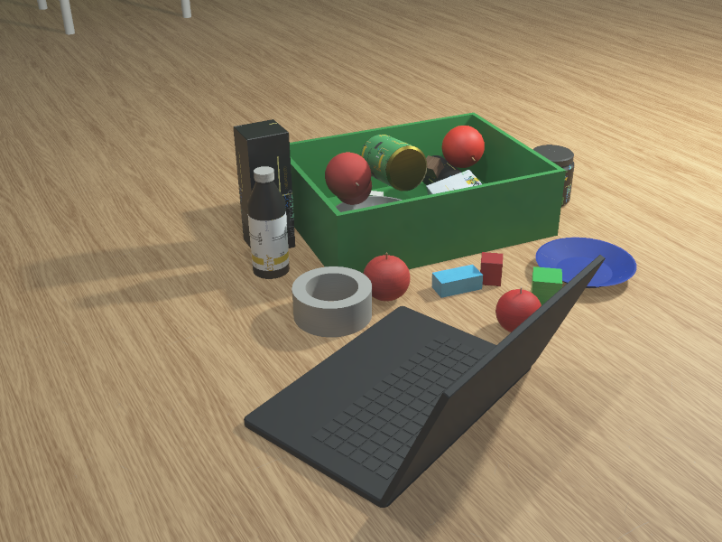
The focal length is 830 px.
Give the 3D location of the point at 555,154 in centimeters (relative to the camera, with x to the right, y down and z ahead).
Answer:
(34.5, -20.5, 147.4)

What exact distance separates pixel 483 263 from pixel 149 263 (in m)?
0.54

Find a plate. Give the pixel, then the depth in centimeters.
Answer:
[581, 255], 134.4 centimeters

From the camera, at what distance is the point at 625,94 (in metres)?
2.04

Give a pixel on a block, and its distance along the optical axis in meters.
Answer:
[491,268], 1.262 meters

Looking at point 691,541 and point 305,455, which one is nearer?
point 691,541

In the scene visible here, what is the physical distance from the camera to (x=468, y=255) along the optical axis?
1.36 m

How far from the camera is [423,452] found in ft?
2.76

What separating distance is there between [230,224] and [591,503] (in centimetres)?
81.2

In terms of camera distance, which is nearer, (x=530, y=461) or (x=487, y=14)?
(x=530, y=461)

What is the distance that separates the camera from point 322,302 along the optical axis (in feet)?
3.79

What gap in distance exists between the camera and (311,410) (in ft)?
3.32

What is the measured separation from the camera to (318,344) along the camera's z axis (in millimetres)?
1150

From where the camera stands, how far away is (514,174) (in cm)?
148.5

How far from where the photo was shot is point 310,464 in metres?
0.94

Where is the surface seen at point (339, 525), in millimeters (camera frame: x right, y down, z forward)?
(-22, 266, 871)

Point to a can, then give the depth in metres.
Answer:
[394,162], 1.319 metres

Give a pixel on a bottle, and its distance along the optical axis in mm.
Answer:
(267, 227), 1254 mm

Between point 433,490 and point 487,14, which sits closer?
point 433,490

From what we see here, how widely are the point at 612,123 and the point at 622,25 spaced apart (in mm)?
878

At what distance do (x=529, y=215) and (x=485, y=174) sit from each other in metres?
0.23
